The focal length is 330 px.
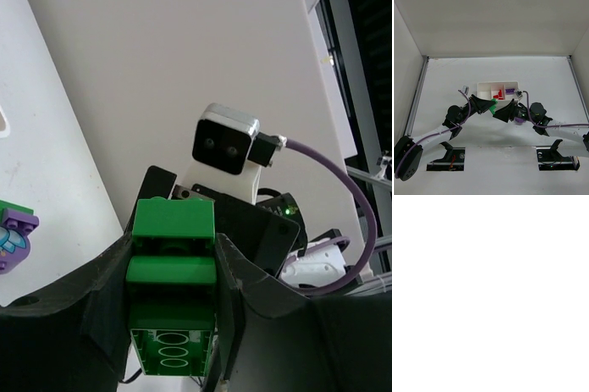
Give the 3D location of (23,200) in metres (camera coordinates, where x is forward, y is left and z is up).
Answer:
(0.439, 0.232, -0.006)

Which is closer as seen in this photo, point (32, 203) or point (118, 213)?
point (32, 203)

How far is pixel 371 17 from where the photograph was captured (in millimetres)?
3549

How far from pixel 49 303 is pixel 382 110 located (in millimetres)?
4563

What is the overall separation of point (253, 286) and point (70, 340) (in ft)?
0.15

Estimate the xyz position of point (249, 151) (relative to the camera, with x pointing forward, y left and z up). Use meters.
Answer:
(0.243, -0.039, 0.033)

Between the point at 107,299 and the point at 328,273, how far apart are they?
434mm

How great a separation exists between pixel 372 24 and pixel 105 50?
12.636 ft

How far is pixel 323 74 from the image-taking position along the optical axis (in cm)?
74.7

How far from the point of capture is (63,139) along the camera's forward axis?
0.62 m

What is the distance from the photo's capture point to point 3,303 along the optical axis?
34.6 centimetres

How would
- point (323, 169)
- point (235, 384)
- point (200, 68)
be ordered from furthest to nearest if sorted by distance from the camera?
point (323, 169)
point (200, 68)
point (235, 384)

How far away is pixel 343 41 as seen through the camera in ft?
12.18

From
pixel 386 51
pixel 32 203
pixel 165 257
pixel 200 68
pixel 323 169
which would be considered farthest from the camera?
pixel 386 51

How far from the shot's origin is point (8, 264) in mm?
313

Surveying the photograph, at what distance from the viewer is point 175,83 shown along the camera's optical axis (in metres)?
0.74

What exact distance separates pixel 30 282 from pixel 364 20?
430.3 cm

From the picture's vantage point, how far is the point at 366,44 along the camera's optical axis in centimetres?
369.2

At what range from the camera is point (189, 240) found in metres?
0.13

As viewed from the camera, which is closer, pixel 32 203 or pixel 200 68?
pixel 32 203

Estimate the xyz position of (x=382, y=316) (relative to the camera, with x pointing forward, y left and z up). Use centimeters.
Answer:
(3.2, -1.8, -1.2)

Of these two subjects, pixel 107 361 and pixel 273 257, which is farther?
pixel 273 257

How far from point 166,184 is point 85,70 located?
60.8cm
